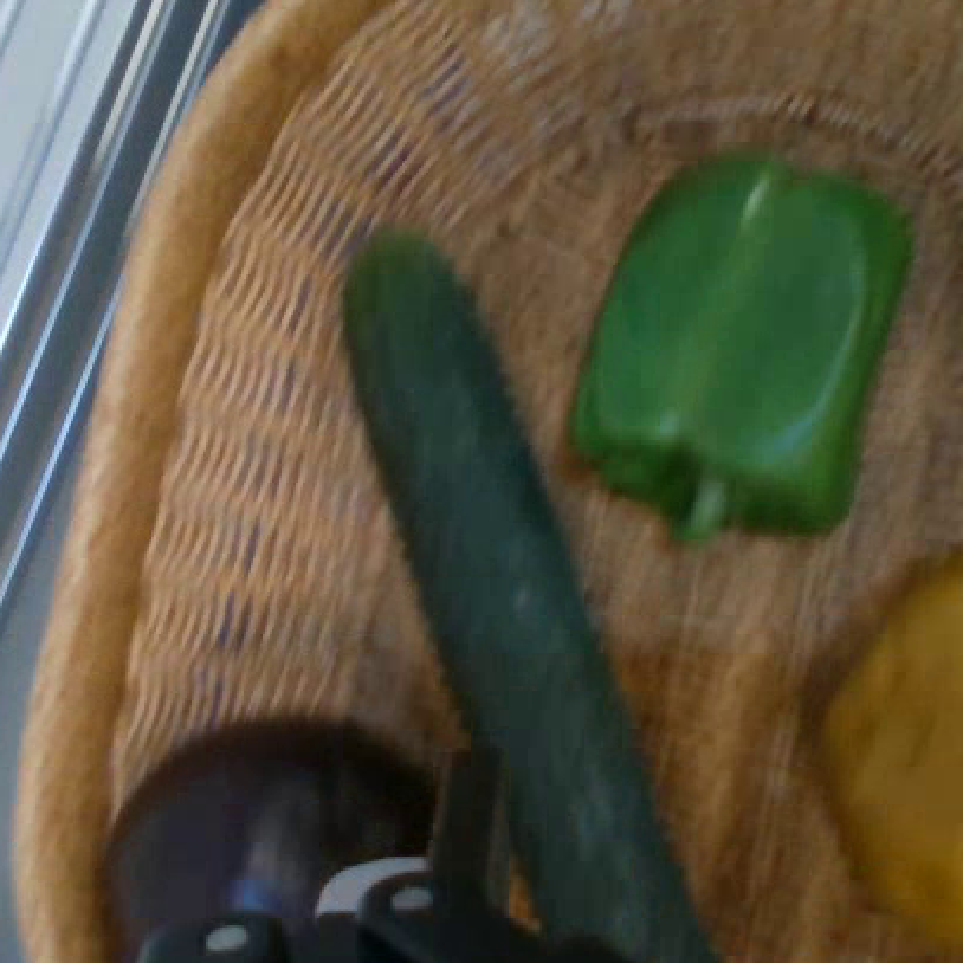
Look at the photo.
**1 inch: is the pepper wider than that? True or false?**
true

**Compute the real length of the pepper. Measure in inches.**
roughly 3.4 inches

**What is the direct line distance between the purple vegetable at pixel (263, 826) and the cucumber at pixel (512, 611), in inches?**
roughly 2.8 inches

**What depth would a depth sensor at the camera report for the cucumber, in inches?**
roughly 12.6 inches

